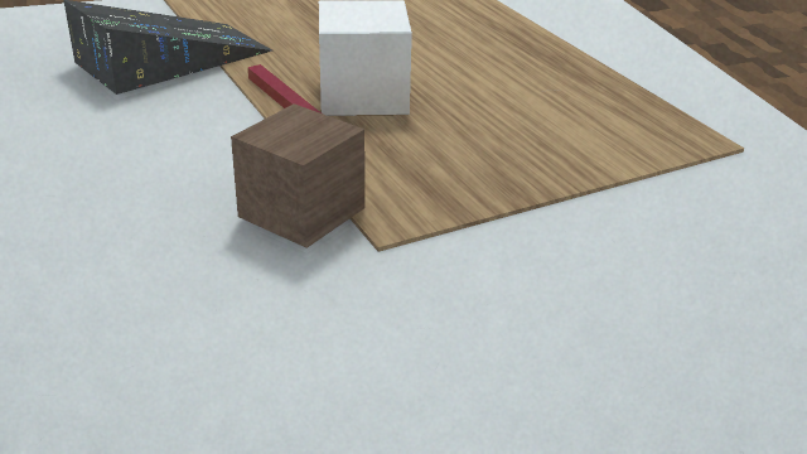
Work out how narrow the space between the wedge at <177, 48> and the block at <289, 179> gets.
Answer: 153 mm.
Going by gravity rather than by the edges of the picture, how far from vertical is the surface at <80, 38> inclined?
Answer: 0°.
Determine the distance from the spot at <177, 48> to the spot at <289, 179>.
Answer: 205 mm.
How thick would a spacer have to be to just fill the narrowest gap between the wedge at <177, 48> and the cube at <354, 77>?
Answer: 57 mm.
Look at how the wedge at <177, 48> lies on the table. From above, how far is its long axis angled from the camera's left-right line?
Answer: 40°.
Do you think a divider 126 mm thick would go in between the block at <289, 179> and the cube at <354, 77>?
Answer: No.
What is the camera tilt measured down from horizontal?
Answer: 33°.
